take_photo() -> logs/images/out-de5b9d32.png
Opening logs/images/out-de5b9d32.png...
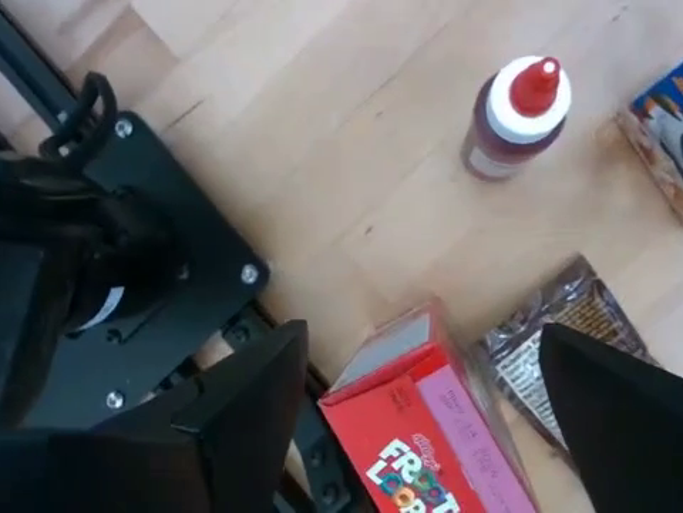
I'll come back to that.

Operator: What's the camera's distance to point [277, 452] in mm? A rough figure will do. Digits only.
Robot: 88
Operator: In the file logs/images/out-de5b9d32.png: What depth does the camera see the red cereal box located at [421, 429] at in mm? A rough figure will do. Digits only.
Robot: 136
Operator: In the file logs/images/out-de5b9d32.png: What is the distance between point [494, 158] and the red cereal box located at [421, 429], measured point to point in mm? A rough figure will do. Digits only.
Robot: 114
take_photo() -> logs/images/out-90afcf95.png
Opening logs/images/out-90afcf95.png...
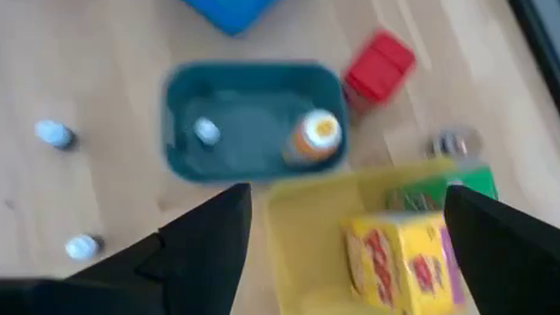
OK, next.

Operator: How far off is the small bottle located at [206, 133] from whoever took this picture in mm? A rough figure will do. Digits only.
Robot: 337
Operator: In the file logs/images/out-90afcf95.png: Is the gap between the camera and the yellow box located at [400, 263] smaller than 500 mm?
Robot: yes
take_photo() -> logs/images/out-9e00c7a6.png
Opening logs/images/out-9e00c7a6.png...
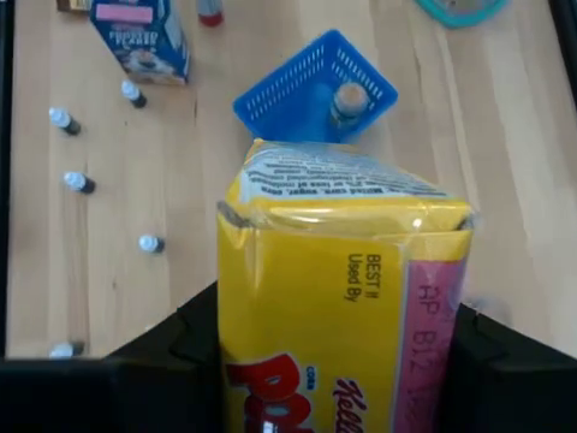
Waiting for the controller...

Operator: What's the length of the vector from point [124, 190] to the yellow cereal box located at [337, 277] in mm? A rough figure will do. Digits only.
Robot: 456
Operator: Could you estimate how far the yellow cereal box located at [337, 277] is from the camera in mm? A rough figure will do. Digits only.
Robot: 61
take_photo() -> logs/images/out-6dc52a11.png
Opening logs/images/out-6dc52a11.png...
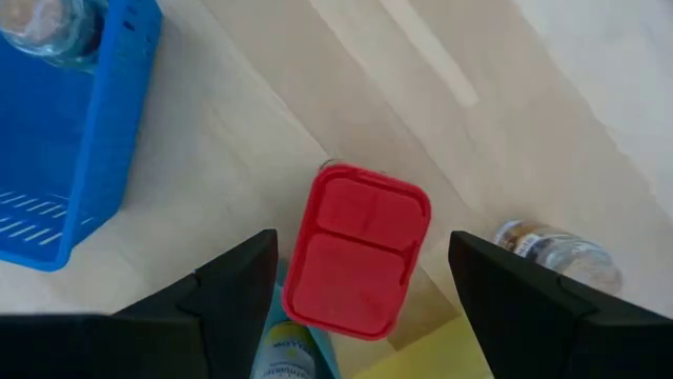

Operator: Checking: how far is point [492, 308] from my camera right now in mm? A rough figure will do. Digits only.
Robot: 83
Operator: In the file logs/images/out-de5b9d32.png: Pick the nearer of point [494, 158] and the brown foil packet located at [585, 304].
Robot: point [494, 158]
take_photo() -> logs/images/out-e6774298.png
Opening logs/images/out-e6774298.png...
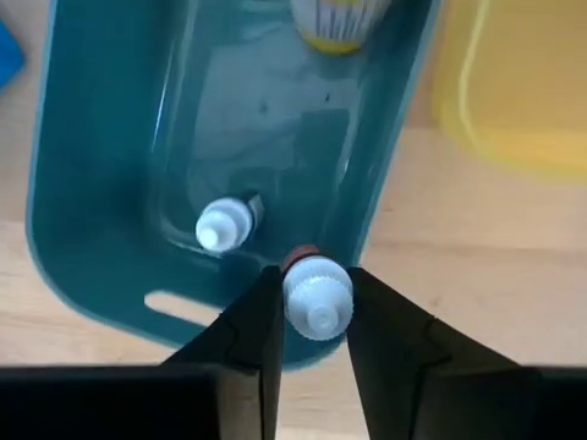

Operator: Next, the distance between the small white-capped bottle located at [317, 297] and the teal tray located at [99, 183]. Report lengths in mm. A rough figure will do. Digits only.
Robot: 102
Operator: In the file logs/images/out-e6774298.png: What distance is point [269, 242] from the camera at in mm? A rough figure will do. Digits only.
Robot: 172
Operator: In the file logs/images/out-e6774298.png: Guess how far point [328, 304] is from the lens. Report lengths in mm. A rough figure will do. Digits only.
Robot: 88
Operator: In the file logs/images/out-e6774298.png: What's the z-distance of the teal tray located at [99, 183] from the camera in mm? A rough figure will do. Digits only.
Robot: 147
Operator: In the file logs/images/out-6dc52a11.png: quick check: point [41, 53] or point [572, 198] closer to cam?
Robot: point [41, 53]
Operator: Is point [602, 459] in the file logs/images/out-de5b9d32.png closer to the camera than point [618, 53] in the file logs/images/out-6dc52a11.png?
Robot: yes
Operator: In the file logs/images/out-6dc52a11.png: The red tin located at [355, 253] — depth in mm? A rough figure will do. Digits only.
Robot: 132
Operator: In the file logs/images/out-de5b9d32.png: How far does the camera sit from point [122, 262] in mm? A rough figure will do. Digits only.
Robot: 208
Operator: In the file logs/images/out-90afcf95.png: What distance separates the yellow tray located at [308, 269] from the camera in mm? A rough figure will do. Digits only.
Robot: 370
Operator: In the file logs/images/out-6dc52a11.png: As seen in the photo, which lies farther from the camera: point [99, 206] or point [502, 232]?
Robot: point [502, 232]
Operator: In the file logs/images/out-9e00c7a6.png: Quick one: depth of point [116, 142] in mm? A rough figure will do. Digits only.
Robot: 477
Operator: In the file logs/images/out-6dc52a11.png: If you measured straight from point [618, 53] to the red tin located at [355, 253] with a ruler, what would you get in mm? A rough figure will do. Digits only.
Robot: 206
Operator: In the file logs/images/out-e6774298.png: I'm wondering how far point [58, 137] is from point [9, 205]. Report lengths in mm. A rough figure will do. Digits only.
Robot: 89
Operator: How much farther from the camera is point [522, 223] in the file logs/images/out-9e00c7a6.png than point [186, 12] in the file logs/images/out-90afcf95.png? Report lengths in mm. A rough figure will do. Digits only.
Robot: 68
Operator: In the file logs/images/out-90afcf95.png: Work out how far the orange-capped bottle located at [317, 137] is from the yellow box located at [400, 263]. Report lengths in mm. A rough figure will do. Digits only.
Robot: 107
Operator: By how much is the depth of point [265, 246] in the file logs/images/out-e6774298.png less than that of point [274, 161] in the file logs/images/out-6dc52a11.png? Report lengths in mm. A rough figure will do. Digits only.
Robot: 36
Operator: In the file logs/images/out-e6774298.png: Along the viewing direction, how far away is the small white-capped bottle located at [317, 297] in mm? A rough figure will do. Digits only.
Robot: 89
